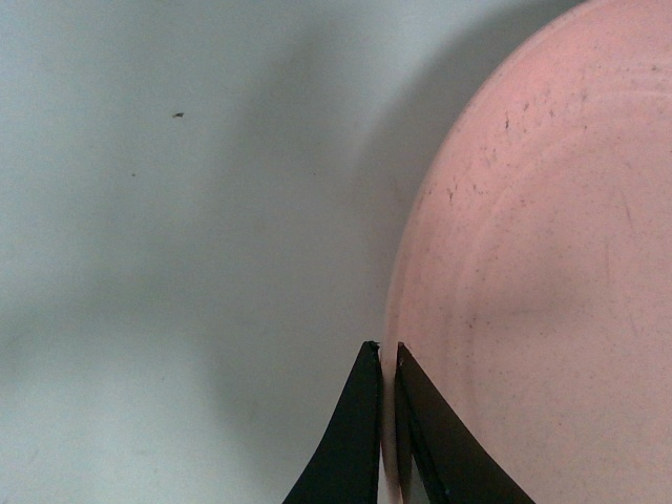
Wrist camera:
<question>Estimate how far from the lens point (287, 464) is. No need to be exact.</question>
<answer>About 5 in</answer>
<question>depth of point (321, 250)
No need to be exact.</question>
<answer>About 5 in</answer>
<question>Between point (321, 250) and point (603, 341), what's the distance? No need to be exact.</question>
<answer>About 4 in</answer>
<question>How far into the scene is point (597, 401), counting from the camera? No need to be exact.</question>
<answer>About 5 in</answer>
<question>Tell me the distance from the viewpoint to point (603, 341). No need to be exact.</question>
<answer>About 5 in</answer>
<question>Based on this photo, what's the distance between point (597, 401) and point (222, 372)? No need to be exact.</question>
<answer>About 4 in</answer>
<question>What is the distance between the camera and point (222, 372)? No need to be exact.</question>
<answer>About 5 in</answer>
